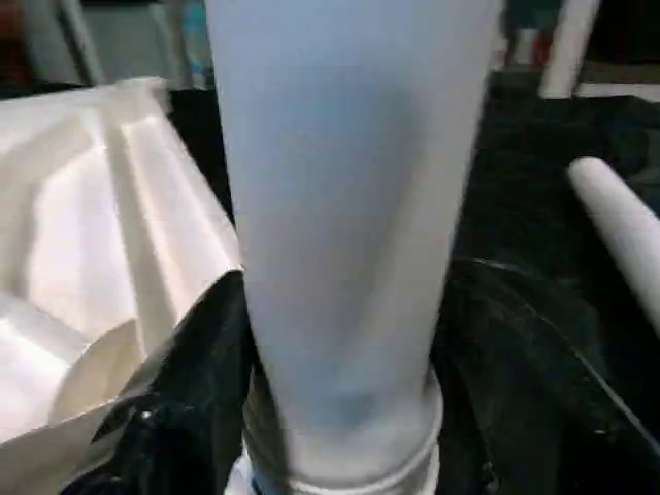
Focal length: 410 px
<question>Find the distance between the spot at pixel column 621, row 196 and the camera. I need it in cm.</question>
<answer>21.8 cm</answer>
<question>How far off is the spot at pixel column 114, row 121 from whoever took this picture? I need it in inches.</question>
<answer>15.3 in</answer>
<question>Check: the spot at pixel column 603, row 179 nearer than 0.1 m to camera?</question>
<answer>No</answer>
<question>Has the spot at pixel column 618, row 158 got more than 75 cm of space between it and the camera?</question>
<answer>No</answer>
